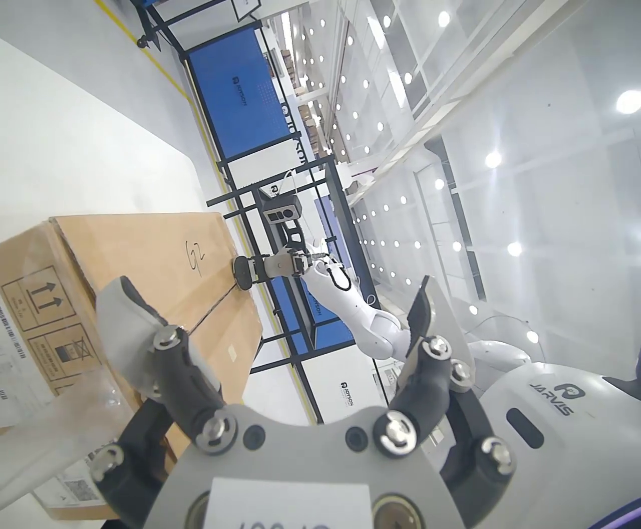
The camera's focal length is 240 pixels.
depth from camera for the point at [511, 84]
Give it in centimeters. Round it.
~338 cm

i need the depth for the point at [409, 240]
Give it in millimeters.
~5951 mm

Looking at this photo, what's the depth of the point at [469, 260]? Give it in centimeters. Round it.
~466 cm

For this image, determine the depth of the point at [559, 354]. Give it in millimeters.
~3851 mm

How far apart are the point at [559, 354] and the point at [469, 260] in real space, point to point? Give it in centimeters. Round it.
~219 cm

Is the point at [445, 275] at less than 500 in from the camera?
yes

